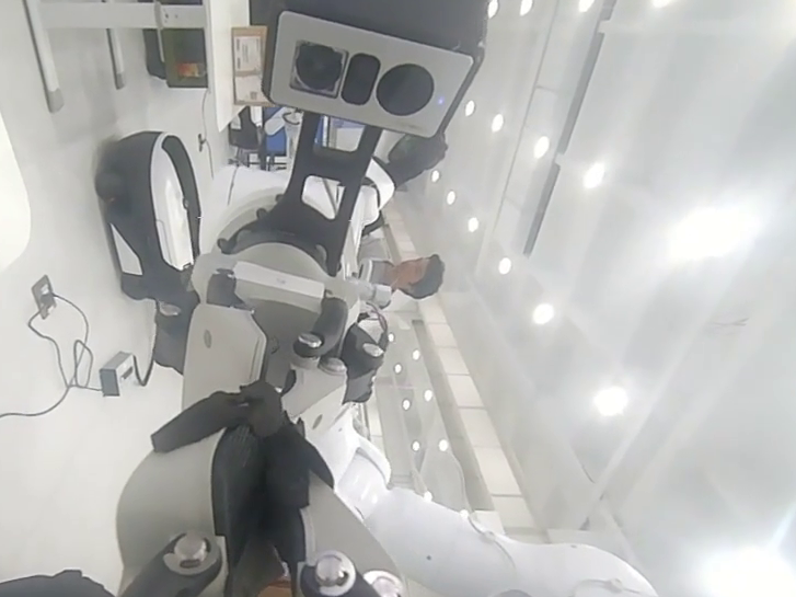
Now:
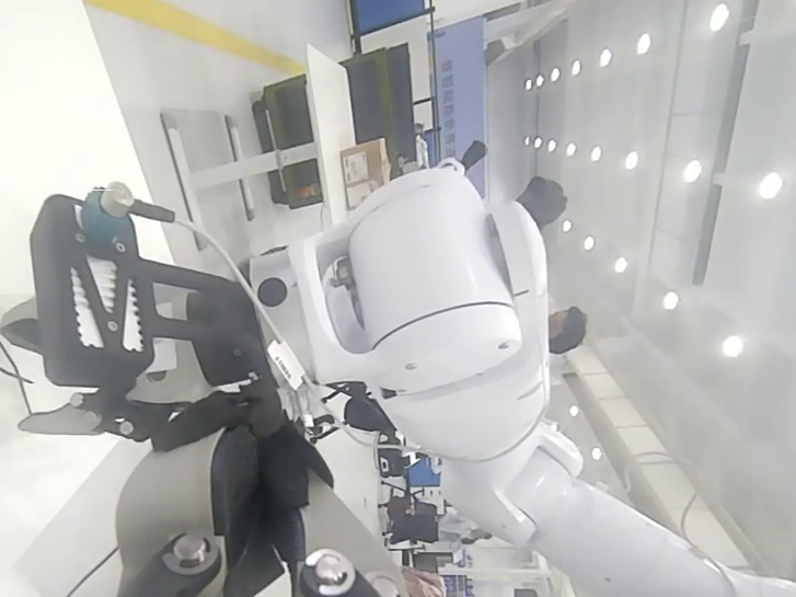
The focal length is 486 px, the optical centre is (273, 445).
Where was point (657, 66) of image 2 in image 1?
[532, 31]
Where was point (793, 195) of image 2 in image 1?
[608, 188]
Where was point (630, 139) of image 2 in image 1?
[499, 101]
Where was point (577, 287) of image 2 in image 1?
[437, 238]
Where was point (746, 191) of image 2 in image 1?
[576, 175]
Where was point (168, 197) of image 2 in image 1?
[6, 28]
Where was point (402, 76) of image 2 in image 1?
out of view
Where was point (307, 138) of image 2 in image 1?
out of view
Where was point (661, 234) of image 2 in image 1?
[508, 203]
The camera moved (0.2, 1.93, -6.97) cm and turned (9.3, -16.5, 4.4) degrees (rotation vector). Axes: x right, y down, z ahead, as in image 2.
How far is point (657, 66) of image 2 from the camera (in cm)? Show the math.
Match in image 1: (532, 31)
Lens distortion: small
Corrected for the turn = (532, 31) rotated by (-9.3, 16.5, -4.4) degrees = (661, 63)
Shift in x = 661 - 657 = 4 px, too small to triangulate
Estimated depth: about 487.0 cm
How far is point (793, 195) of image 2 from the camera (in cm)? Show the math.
Match in image 1: (608, 188)
Lens distortion: small
Corrected for the turn = (608, 188) rotated by (-9.3, 16.5, -4.4) degrees = (802, 192)
Shift in x = 802 - 793 = 9 px, too small to triangulate
Estimated depth: about 383.8 cm
